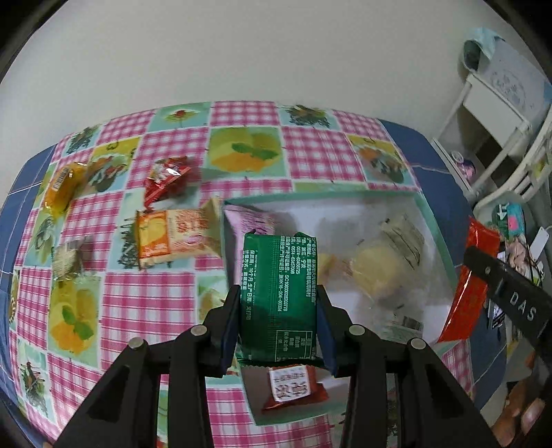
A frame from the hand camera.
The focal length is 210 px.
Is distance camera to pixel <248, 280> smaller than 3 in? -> nope
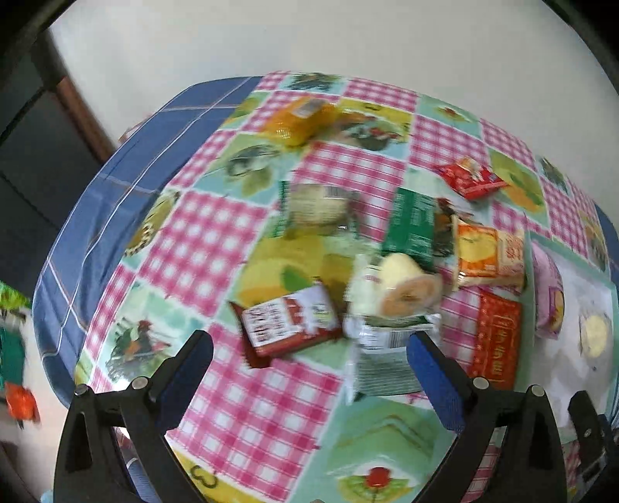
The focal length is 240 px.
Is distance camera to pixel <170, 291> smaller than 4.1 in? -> nope
